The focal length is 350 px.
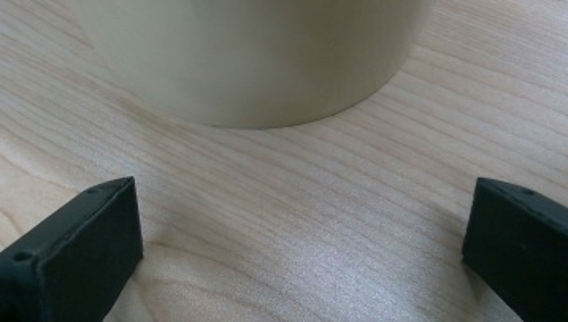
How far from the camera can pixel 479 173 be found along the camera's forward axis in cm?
11.1

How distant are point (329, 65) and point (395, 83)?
0.143 feet

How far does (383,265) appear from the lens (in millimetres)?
97

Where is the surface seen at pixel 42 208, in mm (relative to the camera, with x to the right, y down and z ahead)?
(-74, 15, 102)

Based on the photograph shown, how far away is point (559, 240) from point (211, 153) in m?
0.090

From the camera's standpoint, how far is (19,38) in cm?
13.4

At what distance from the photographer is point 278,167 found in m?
0.110

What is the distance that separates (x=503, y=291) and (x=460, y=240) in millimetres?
27

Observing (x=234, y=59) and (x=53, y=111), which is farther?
(x=53, y=111)

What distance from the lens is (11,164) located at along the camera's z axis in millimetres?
108

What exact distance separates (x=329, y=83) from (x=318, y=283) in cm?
5.7

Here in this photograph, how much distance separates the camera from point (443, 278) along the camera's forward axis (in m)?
0.095

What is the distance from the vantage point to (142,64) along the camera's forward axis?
97 mm

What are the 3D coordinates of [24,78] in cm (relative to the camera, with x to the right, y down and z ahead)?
(-9.7, -3.1, 12.5)

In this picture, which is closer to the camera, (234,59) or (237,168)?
(234,59)

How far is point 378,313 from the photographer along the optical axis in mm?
91

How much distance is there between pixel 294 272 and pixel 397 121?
6.2 cm

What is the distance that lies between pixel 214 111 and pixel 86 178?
0.151 feet

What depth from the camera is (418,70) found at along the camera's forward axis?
0.427ft

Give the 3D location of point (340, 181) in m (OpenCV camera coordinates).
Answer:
(0.017, 0.006, 0.108)
